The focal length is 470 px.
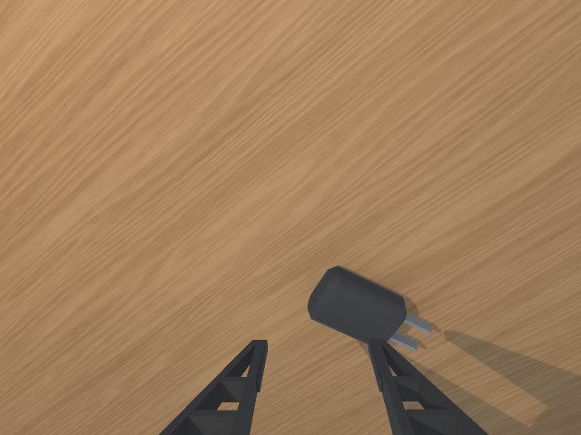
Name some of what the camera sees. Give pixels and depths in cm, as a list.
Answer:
- charger (361, 308): 21.7 cm

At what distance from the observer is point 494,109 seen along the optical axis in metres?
0.190

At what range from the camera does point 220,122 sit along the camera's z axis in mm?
199

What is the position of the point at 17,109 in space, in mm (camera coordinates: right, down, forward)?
(-116, -46, 202)

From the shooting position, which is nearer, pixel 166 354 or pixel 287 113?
pixel 287 113

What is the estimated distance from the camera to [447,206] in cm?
21.1

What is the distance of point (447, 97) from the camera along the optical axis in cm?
18.9

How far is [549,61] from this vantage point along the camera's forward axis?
181 millimetres

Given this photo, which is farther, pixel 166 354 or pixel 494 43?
pixel 166 354

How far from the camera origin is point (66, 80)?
0.639 feet

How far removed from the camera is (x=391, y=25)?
17.8 centimetres

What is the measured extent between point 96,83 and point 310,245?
11.6cm

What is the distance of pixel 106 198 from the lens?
219mm

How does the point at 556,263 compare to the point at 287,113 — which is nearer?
the point at 287,113

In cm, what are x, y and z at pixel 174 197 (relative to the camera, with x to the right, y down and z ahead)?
(-5.3, -0.9, 21.7)

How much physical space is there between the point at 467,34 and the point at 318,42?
57 millimetres

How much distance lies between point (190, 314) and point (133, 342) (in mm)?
39

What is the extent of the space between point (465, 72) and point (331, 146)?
6.0cm
